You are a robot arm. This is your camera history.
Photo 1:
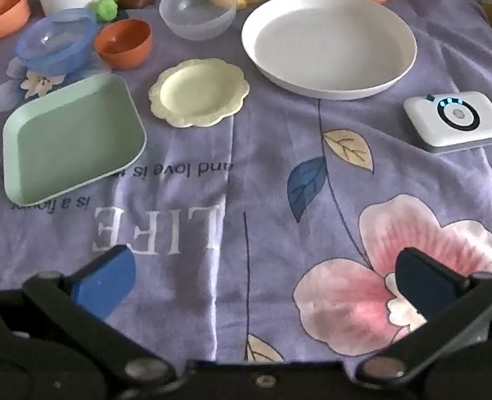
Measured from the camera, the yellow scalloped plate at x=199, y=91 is 39.0cm away.
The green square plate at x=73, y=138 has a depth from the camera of 36.6cm.
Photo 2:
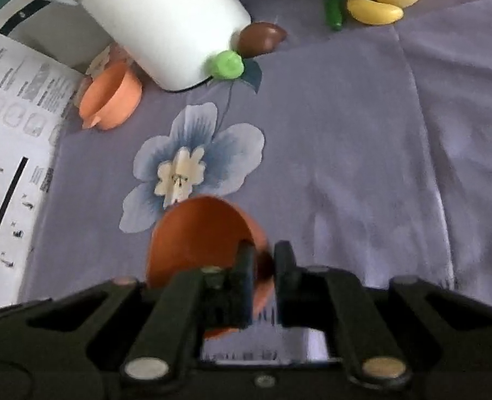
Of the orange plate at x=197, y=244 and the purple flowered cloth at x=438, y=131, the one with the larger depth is the purple flowered cloth.
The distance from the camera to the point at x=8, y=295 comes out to 49.0cm.
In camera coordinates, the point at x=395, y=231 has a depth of 25.4cm.
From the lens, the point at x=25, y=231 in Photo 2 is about 53.6cm away.
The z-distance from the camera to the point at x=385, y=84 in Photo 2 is 30.7cm.
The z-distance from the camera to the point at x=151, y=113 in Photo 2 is 47.6cm.
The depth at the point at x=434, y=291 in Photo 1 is 10.2cm.
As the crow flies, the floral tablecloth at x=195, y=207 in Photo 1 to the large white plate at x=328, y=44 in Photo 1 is 24.1cm.
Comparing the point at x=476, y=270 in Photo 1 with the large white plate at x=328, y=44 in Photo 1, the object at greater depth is the large white plate at x=328, y=44 in Photo 1.
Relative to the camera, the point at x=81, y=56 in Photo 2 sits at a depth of 66.7cm.
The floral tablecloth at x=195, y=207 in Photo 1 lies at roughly 31.6cm from the camera.
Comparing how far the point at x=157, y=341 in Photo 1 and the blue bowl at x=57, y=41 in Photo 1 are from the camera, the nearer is the point at x=157, y=341 in Photo 1.
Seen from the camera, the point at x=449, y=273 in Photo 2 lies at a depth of 22.1cm.
